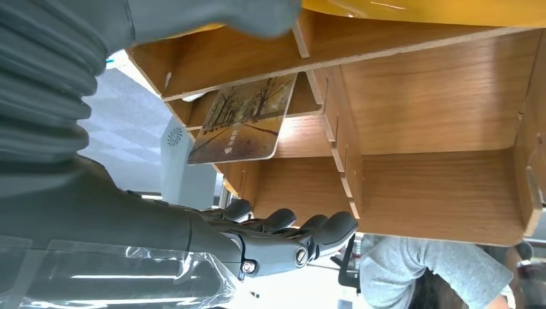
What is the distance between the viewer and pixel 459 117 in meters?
0.168

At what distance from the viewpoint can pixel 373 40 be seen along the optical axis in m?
0.109

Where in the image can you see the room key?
[244, 120]

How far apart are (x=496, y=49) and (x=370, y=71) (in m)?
0.059

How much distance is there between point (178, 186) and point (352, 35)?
1074mm

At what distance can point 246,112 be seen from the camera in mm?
143

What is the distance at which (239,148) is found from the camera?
0.129m

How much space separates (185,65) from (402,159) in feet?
0.536

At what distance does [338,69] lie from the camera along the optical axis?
0.164 m

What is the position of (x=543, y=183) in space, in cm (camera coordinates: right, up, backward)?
(13.5, -1.3, -13.7)

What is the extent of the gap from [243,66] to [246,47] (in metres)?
0.012

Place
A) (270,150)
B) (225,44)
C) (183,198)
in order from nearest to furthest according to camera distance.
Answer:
1. (270,150)
2. (225,44)
3. (183,198)

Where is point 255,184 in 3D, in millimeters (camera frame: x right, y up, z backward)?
(-16, -24, -255)

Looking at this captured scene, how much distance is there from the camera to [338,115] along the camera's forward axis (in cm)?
16.0

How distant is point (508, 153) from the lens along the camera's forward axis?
0.566 ft

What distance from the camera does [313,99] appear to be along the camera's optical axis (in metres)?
0.141

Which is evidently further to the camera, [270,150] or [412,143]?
[412,143]

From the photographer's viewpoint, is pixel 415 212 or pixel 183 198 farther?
pixel 183 198
